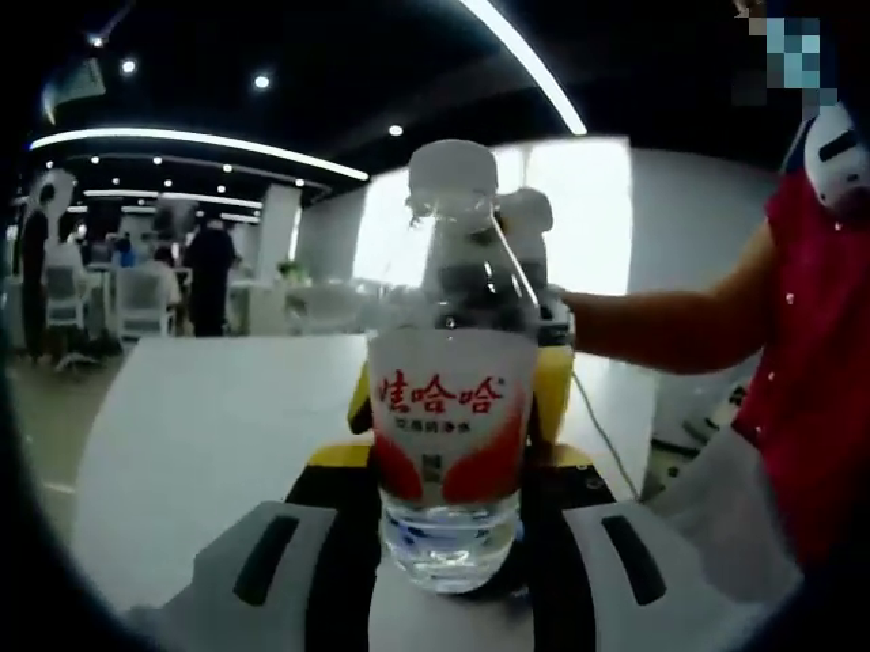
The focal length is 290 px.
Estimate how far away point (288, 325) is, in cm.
257.9
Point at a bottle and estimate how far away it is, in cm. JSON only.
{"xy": [451, 342], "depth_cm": 7.4}
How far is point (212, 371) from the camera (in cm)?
55.1
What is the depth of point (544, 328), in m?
0.14
